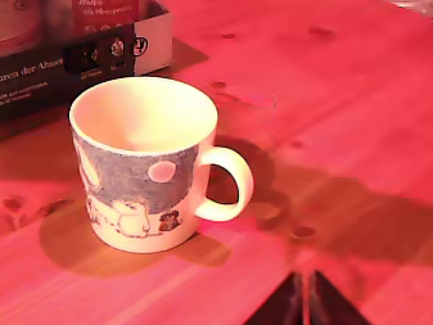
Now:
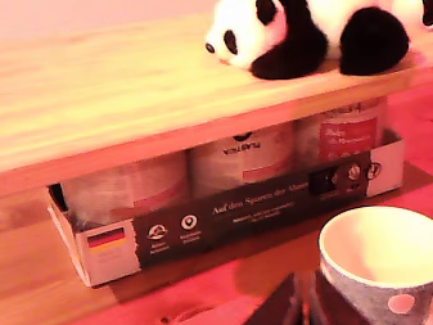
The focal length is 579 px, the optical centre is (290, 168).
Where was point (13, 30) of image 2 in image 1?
out of view
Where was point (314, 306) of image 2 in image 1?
on the gripper
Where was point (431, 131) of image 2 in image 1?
[202, 9]
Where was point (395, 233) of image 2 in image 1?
[156, 104]
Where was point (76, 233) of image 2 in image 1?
out of view
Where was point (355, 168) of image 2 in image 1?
[118, 43]
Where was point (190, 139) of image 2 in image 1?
out of view
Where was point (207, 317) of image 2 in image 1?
out of view
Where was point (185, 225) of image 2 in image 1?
out of view
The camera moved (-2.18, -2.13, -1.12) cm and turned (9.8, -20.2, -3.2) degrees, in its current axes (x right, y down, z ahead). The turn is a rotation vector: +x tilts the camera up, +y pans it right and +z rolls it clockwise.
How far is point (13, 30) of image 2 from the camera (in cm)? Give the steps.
In image 1: out of view, so can't triangulate
Estimated depth ~ 69.4 cm
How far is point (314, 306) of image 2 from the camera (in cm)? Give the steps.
In image 1: it moves with the camera, so can't triangulate
Estimated depth ~ 11.3 cm
